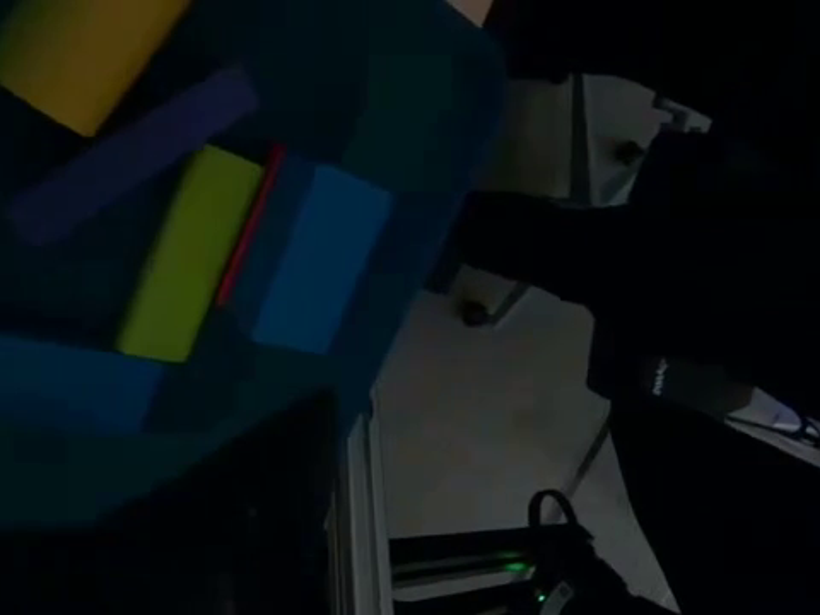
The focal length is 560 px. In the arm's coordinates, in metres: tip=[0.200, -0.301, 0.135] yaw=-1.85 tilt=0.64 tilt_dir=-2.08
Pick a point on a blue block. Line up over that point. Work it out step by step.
Blue block: at (35, 383)
Where the gripper would land: (300, 271)
Error right in the image ≈ -0.076 m
Error up in the image ≈ -0.027 m
Image right, in the arm's axes = (cos(yaw), sin(yaw)) = (cos(-1.85), sin(-1.85)) = (-0.276, -0.961)
Image up, in the arm's axes = (-sin(yaw), cos(yaw)) = (0.961, -0.276)
Move = error right × image right + error up × image up = -0.076 × (-0.276, -0.961) + (-0.027) × (0.961, -0.276) = (-0.005, 0.080) m
New position = tip + move = (0.200, -0.301) + (-0.005, 0.080) = (0.195, -0.221) m
Distance to move = √((-0.005)² + 0.080²) = 0.080 m
Lined up before the move (within 0.02 m)? 0.080 ≥ 0.02, so no
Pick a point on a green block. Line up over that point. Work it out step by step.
Green block: at (221, 181)
Where the gripper would land: (300, 271)
Error right in the image ≈ -0.013 m
Error up in the image ≈ 0.026 m
Image right, in the arm's axes = (cos(yaw), sin(yaw)) = (cos(-1.85), sin(-1.85)) = (-0.276, -0.961)
Image up, in the arm's axes = (-sin(yaw), cos(yaw)) = (0.961, -0.276)
Move = error right × image right + error up × image up = -0.013 × (-0.276, -0.961) + 0.026 × (0.961, -0.276) = (0.029, 0.005) m
New position = tip + move = (0.200, -0.301) + (0.029, 0.005) = (0.229, -0.296) m
Distance to move = √(0.029² + 0.005²) = 0.029 m
Lined up before the move (within 0.02 m)? 0.029 ≥ 0.02, so no
